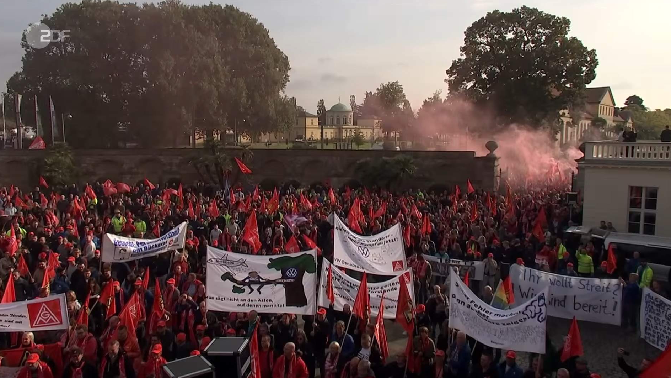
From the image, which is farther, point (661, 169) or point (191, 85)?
point (191, 85)

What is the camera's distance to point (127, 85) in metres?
40.4

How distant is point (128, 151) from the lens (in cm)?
3674

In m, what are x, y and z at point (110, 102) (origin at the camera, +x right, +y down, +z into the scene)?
(-16.13, -6.20, 41.24)

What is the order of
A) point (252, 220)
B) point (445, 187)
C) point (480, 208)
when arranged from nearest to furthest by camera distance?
point (252, 220) < point (480, 208) < point (445, 187)

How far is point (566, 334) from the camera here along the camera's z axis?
1114 cm

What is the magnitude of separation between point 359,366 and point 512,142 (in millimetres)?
35593

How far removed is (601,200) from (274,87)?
30.4 m

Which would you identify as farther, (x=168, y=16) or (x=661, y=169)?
(x=168, y=16)

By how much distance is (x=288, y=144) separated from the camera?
71677 mm

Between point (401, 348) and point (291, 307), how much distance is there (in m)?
2.64

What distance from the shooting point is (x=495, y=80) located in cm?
4117

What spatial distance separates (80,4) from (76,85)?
5.99 meters

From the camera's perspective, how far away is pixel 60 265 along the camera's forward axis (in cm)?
1234

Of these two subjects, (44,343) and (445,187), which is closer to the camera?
(44,343)

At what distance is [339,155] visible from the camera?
34.6 meters

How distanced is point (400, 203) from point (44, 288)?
1366cm

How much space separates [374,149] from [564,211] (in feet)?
53.0

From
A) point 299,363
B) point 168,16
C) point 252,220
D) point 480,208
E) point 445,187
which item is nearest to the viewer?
point 299,363

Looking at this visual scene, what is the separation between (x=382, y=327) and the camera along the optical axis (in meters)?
8.73

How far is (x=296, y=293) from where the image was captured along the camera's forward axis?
9.25m

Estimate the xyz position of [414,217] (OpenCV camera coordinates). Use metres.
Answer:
(2.51, 0.91, 18.35)

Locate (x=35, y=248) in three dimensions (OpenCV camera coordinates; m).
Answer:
(-7.14, 1.43, 13.69)
